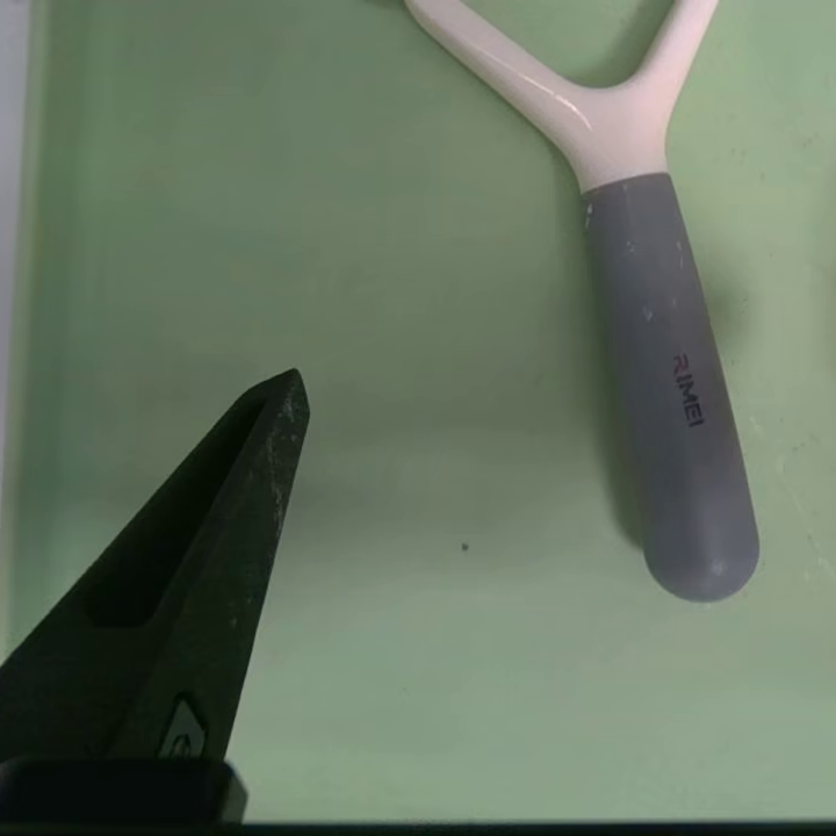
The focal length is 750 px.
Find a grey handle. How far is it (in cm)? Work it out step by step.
Pixel: (661, 340)
Edge pixels: (632, 178), (711, 599)
Size in pixels = sqrt((711 - 632)**2 + (599 - 178)**2) = 428 px
Actual size ~ 8.3 cm
Distance from the camera = focal length * actual size / size in pixels = 750 * 8.3 / 428 = 14.5 cm
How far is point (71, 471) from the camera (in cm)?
15.2
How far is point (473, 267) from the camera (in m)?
0.153
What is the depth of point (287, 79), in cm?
14.3
